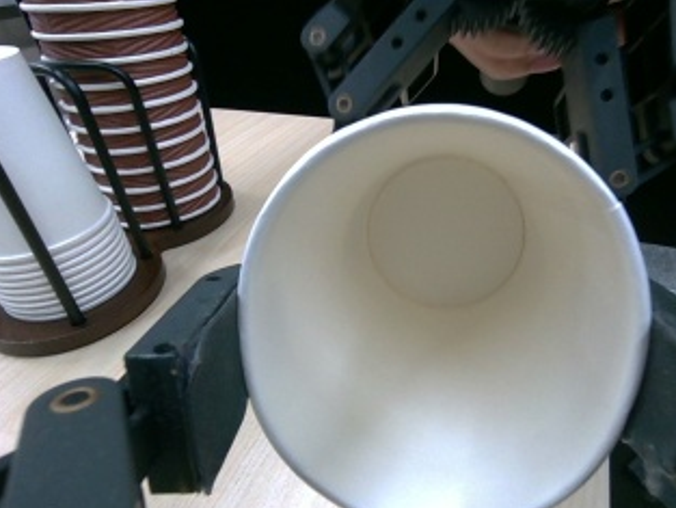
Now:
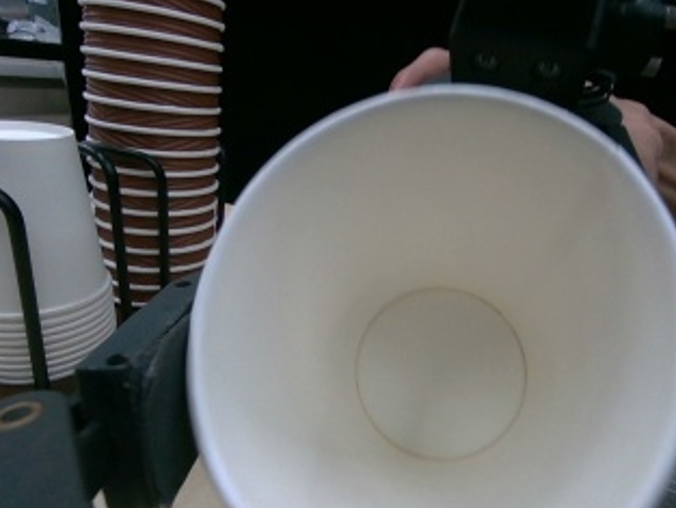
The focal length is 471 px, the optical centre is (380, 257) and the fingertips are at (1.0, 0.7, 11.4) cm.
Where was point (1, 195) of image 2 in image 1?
out of view
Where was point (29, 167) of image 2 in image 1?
out of view
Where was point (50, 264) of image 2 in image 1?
[43, 199]
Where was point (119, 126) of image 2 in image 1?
[70, 36]
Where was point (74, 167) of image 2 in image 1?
[34, 91]
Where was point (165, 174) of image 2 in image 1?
[135, 83]
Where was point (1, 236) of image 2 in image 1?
out of view
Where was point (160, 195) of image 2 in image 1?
[137, 109]
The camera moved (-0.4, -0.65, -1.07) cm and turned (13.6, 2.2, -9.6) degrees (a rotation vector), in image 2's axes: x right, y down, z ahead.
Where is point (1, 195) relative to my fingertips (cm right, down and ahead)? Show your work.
Match in image 1: out of view, so can't triangulate
Depth by eye ≈ 20.8 cm
Right of the camera ≈ -17.0 cm
Down from the camera ≈ -2.8 cm
From the fingertips = (right, down, depth) - fingertips = (-17.0, -2.8, 20.8) - (1.0, 0.7, 11.4) = (-18.0, -3.5, 9.4) cm
Is that point where the fingertips would close? no
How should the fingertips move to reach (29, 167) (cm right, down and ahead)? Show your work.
Match in image 1: out of view, so can't triangulate
Depth by eye ≈ 22.5 cm
Right of the camera ≈ -17.0 cm
Down from the camera ≈ -4.4 cm
From the fingertips = (right, down, depth) - fingertips = (-17.0, -4.4, 22.5) - (1.0, 0.7, 11.4) = (-18.0, -5.1, 11.1) cm
Is that point where the fingertips would close? no
